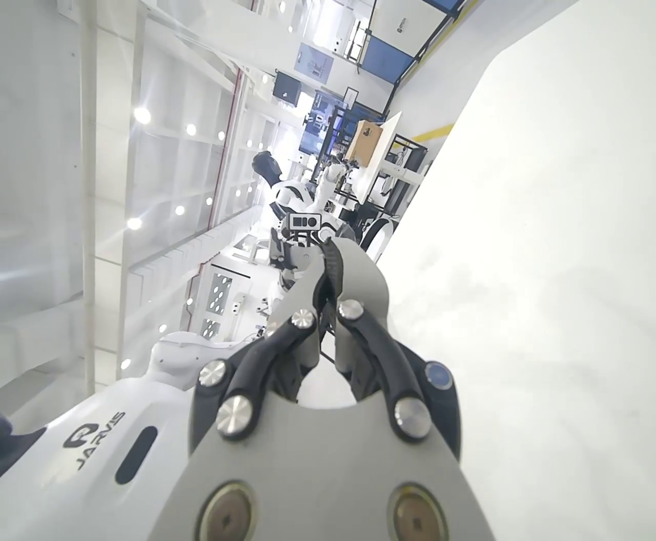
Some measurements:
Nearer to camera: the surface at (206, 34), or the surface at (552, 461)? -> The surface at (552, 461) sits closer.
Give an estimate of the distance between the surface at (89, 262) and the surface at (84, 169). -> Best guess: 1.20 meters.
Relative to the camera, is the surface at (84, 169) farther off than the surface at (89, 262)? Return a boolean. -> false
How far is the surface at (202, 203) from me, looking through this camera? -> Looks like 5.08 meters.
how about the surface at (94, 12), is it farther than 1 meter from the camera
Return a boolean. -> true
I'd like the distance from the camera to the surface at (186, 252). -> Roughly 4.63 meters from the viewpoint.
